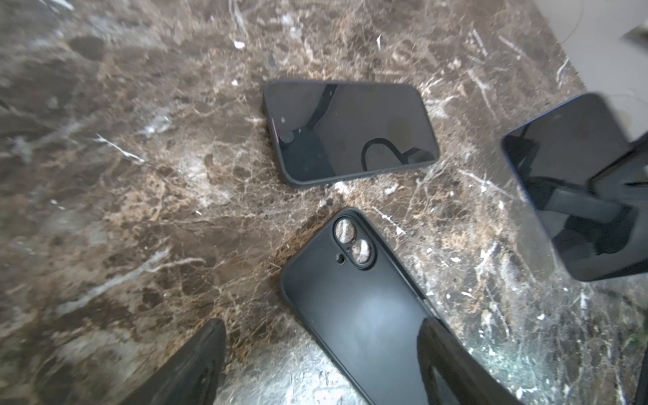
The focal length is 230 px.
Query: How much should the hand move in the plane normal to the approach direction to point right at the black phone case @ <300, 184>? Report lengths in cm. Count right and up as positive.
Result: [-1.1, 3.2]
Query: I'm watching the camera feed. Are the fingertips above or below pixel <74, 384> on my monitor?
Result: above
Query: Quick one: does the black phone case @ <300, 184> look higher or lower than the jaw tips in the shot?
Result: higher
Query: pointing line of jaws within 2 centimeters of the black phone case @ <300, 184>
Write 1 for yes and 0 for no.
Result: 0
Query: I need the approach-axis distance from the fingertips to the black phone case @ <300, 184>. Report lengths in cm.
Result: 7.4
